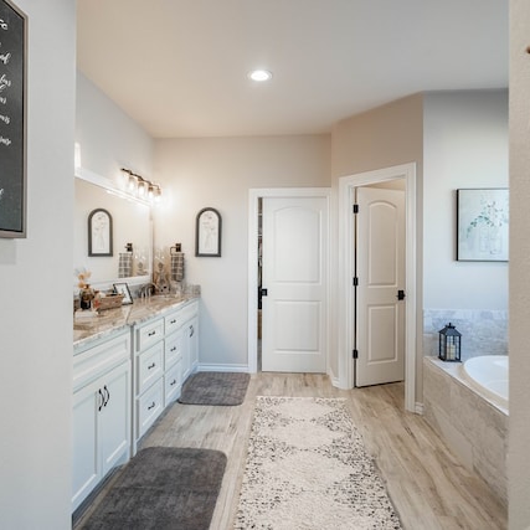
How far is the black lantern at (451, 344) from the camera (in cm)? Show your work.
Opposite edges: (450, 322), (449, 361)
True size ≈ 30.7 cm
Apparent size = √((450 − 449)² + (361 − 322)²) = 39 px
Focal length ≈ 380 px
Depth = focal length × true size ÷ apparent size = 380 × 30.7 ÷ 39 = 299.1 cm
